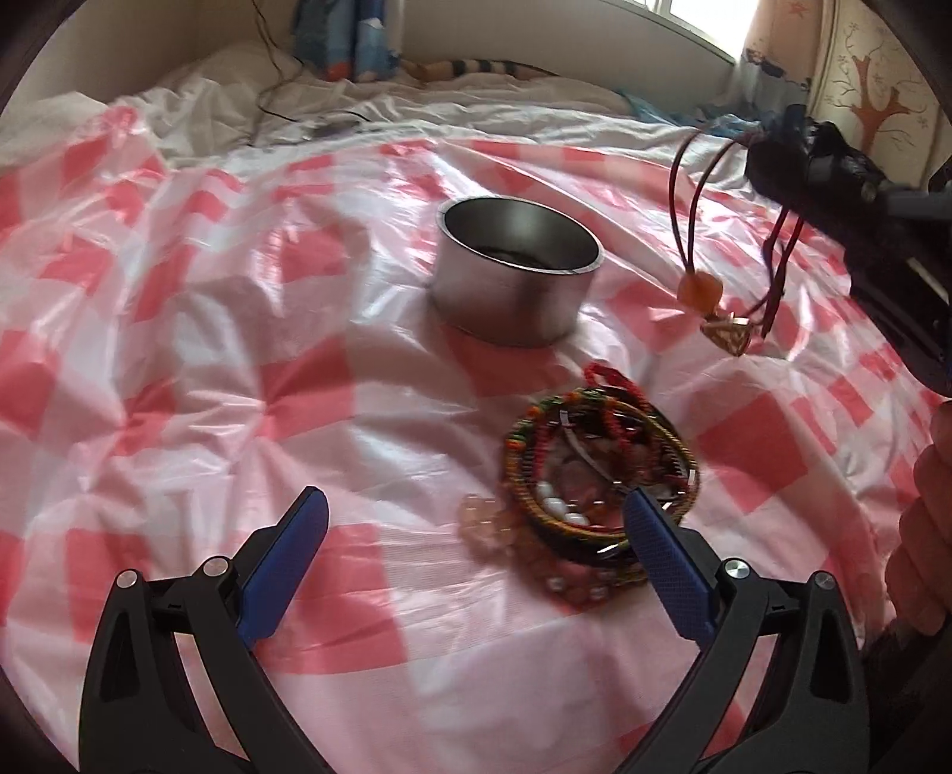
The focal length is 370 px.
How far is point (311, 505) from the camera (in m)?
0.102
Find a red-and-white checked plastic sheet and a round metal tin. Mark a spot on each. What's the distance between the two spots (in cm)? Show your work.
Red-and-white checked plastic sheet: at (238, 334), depth ≈ 18.1 cm
Round metal tin: at (516, 270), depth ≈ 16.6 cm
Gap across the image ≈ 15.8 cm
Depth gap = 18.1 − 16.6 = 1.5 cm
Total distance = √(gap across the image² + depth gap²) = √(15.8² + 1.5²) = 15.9 cm
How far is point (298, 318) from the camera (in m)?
0.195
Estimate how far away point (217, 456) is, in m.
0.144
